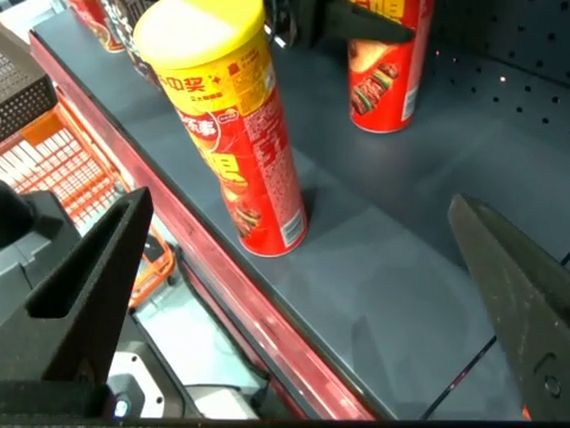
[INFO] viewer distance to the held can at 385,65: 35.0 cm
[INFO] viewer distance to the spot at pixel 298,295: 33.3 cm
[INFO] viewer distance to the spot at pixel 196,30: 19.2 cm
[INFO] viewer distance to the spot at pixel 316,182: 40.0 cm
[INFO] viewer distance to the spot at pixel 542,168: 36.7 cm
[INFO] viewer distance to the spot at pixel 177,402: 42.0 cm
